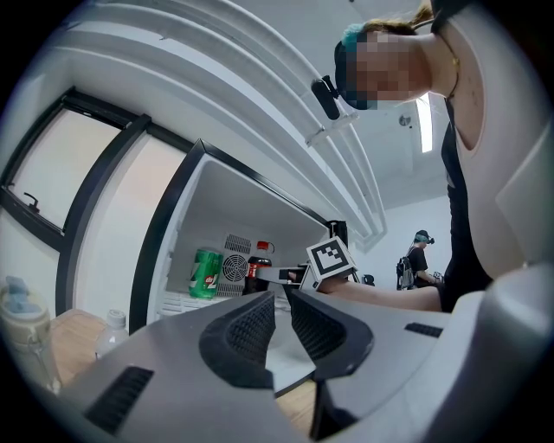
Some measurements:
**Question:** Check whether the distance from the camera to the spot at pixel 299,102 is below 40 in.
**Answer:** yes

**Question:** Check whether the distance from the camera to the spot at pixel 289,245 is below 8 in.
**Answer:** no

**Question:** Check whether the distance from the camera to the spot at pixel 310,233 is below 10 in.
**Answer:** no

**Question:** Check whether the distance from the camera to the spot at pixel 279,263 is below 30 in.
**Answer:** yes

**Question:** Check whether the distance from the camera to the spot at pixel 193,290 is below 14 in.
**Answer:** yes

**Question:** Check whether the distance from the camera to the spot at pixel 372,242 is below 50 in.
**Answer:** no

